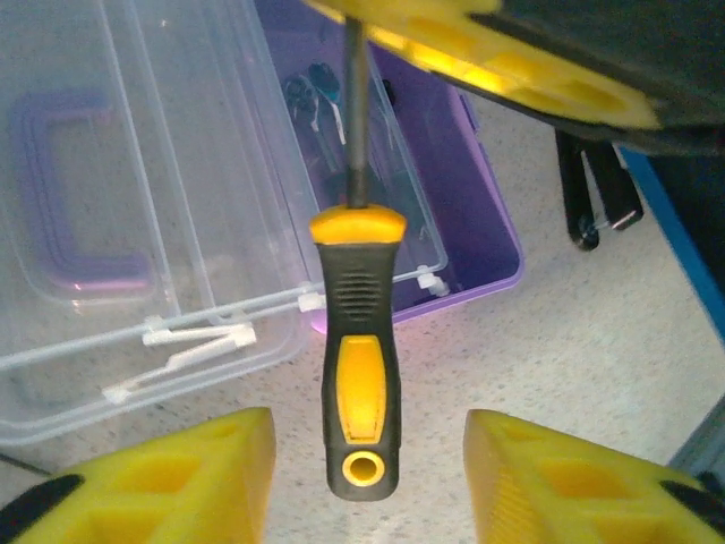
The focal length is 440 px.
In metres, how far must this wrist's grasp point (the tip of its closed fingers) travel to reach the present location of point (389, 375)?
0.020

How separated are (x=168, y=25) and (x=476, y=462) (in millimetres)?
364

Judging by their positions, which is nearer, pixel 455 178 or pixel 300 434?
pixel 300 434

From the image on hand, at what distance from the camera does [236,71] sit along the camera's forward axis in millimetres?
338

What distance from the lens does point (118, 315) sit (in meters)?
0.256

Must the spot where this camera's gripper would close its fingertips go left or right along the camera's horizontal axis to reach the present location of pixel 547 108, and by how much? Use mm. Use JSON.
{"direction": "right", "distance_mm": 34}

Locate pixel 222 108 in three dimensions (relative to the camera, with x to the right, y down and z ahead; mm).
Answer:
(-103, -120, 324)

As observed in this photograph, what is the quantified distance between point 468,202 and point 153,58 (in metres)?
0.254

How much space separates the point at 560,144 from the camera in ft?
1.602

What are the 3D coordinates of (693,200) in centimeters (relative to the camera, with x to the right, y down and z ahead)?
(42.3, -9.1, 55.7)

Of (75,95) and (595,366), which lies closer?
(75,95)

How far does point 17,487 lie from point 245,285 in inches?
6.12

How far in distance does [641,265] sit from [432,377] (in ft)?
1.070

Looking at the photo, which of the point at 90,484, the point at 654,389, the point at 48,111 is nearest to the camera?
the point at 90,484

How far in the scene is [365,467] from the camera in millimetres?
83

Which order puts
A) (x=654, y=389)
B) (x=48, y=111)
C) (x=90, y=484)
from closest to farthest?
(x=90, y=484)
(x=48, y=111)
(x=654, y=389)

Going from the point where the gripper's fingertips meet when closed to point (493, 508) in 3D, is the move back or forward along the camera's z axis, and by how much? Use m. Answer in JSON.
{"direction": "back", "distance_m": 0.018}

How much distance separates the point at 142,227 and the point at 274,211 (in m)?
0.088

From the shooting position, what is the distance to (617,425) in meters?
0.411

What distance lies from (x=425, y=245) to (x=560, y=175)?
1.012 feet

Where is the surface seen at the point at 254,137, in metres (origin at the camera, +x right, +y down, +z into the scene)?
(-0.081, -0.100, 0.329)

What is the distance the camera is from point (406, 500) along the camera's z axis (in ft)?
0.985

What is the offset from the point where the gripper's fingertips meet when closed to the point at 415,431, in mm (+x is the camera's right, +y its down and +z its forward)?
(37, 81, 225)

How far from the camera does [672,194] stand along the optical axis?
0.576 m

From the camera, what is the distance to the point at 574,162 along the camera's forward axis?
1.570 feet

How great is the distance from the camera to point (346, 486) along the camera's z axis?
0.272 ft

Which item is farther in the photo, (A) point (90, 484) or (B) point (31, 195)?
(B) point (31, 195)
